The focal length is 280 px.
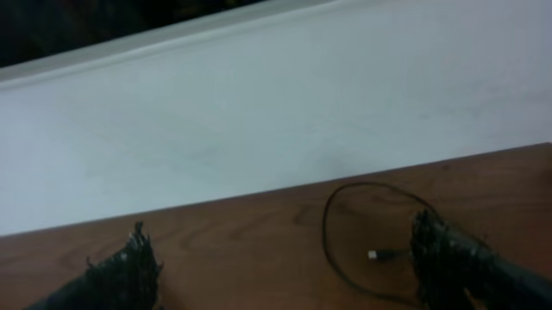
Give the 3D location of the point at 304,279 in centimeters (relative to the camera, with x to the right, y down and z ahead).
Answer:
(5.4, 21.5, 47.6)

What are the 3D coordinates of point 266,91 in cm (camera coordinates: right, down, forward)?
(-1.1, -10.8, 48.8)

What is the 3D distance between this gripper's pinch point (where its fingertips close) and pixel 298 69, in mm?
411

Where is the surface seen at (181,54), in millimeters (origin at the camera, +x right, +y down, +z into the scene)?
(-147, -159, 446)

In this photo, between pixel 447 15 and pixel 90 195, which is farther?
pixel 90 195

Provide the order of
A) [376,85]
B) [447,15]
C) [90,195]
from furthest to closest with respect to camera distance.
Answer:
[90,195], [376,85], [447,15]

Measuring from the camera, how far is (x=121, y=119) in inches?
20.42

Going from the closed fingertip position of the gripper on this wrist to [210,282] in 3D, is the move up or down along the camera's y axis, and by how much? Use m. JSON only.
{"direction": "down", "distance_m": 0.200}

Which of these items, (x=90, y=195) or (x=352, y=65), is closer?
(x=352, y=65)

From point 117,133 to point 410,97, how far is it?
55.1cm

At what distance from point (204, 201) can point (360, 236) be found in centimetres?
36.0

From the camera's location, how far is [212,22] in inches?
16.74

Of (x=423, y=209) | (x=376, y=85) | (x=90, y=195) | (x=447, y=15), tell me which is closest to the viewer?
(x=447, y=15)

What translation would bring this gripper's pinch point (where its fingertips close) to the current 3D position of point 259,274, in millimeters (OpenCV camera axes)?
(-25, 182, 406)

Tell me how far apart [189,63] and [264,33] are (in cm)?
13.2

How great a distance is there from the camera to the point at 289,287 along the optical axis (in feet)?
1.55

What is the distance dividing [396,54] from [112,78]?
1.549 ft

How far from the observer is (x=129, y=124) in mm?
526

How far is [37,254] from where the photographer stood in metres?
0.64

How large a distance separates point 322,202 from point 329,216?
0.04 metres

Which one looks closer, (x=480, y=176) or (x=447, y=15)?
(x=447, y=15)

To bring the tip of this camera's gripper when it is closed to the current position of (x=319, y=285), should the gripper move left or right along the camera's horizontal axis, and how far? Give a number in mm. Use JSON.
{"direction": "right", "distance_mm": 77}

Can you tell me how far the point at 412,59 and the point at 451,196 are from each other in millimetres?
278

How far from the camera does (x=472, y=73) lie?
0.47 m

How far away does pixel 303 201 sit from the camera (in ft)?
1.99

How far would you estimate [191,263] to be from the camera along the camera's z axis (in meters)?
0.54

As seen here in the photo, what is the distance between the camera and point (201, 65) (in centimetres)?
45.7
